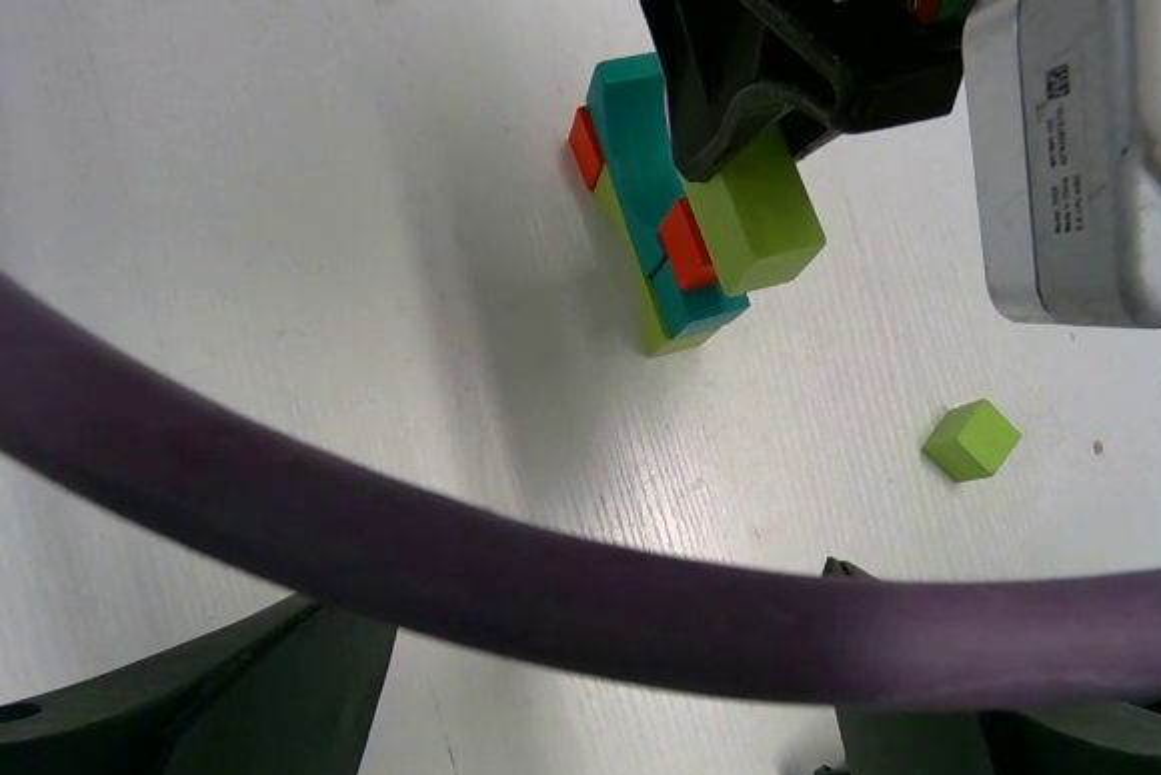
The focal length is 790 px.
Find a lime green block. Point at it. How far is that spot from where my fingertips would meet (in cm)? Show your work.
Where the fingertips would meet: at (607, 580), depth ≈ 14.9 cm
Lime green block: at (763, 231), depth ≈ 22.3 cm
Ahead = object depth - fingertip depth = 22.3 - 14.9 = 7.4 cm
Right of the fingertips ≈ 4.1 cm
Down from the fingertips ≈ -9.1 cm
Straight-line distance = √(ahead² + right² + down²) = √(7.4² + 4.1² + (-9.1)²) = 12.4 cm
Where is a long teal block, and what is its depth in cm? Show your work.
Pixel: (629, 89)
Edge pixels: (620, 58), (656, 269)
Span in the image = √((656 - 620)² + (269 - 58)²) = 214 px
Actual span ≈ 7.7 cm
Depth = focal length × actual span / span in the image = 790 × 7.7 / 214 = 28.4 cm
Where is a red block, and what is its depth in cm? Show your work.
Pixel: (683, 239)
Edge pixels: (672, 211), (700, 288)
Span in the image = √((700 - 672)² + (288 - 211)²) = 82 px
Actual span ≈ 2.7 cm
Depth = focal length × actual span / span in the image = 790 × 2.7 / 82 = 26.0 cm
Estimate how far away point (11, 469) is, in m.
0.269
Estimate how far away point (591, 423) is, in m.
0.318
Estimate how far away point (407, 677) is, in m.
0.292
